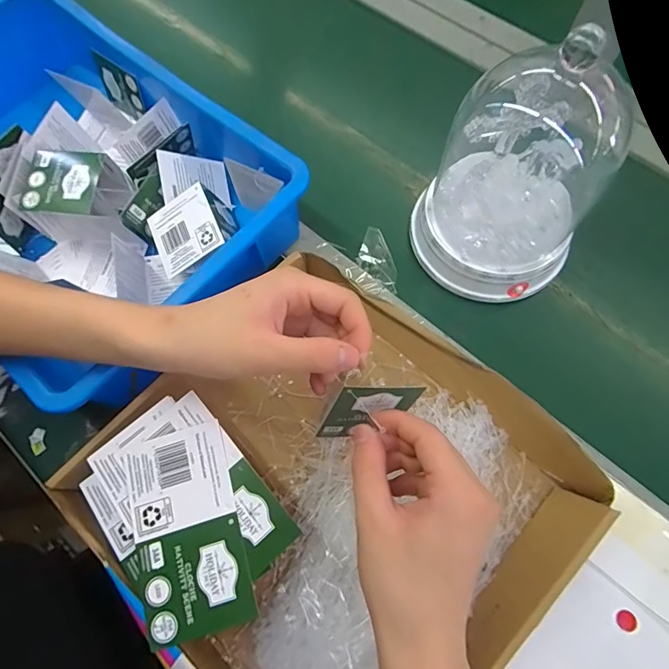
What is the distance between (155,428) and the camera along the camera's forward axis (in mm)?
305

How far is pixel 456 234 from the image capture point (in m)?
0.397

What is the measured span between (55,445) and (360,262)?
1.085 feet

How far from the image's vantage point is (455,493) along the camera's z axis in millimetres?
228

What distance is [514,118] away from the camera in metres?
0.334

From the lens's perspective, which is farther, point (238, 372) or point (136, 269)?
point (136, 269)

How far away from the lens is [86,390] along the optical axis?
12.00 inches

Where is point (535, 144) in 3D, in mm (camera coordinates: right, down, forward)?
(169, -159, 359)

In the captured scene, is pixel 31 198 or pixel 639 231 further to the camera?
pixel 639 231

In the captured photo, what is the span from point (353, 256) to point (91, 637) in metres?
0.412

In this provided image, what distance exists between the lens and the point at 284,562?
1.101 ft

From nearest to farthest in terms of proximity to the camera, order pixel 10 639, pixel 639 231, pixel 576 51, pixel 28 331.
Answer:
pixel 576 51 → pixel 28 331 → pixel 10 639 → pixel 639 231

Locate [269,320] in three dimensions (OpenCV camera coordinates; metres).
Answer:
(-0.039, -0.008, 0.257)

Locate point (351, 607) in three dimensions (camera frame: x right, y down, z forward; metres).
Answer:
(0.012, 0.195, 0.305)

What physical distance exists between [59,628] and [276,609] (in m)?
0.200

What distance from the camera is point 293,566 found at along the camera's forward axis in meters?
0.325

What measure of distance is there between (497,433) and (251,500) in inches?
7.97

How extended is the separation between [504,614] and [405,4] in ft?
2.223

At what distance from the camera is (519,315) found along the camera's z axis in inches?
32.40

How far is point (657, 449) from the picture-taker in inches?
40.49

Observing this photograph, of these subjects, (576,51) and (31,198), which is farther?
(31,198)

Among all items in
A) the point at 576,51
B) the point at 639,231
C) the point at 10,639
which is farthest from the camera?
the point at 639,231

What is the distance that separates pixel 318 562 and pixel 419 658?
0.121 metres
